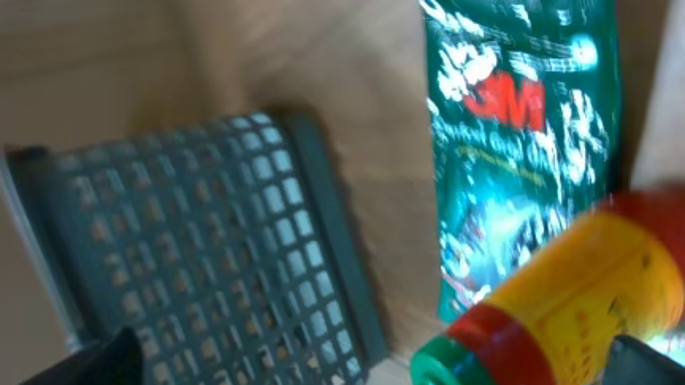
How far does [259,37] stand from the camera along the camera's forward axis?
0.592 meters

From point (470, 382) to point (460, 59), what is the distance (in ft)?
0.644

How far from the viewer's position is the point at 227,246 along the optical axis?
49.9 centimetres

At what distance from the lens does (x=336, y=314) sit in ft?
1.864

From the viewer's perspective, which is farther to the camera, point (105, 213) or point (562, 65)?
point (105, 213)

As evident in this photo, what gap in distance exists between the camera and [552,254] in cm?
20.6

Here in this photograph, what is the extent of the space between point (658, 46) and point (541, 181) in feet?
0.314

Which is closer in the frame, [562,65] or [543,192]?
[562,65]

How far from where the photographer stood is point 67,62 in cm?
81.9

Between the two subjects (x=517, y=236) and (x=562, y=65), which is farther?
(x=517, y=236)

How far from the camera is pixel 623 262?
0.639 feet

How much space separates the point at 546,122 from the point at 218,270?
338 mm

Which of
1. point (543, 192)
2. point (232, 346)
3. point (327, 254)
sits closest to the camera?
point (543, 192)

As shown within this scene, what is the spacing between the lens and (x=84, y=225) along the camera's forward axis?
1.424 ft

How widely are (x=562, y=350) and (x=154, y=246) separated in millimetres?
375

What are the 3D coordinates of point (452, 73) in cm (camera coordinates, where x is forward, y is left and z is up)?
(31.2, -6.8, 7.4)

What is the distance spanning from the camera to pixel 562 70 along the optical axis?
24.6 cm

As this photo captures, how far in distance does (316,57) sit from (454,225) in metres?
0.223

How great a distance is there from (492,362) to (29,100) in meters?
0.845

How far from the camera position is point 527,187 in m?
0.297

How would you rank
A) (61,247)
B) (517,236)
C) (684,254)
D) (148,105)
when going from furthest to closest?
(148,105)
(61,247)
(517,236)
(684,254)

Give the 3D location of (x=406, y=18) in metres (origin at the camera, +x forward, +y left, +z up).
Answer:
(0.355, -0.046, 0.123)

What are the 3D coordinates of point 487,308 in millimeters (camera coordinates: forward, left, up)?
(191, -54, -43)
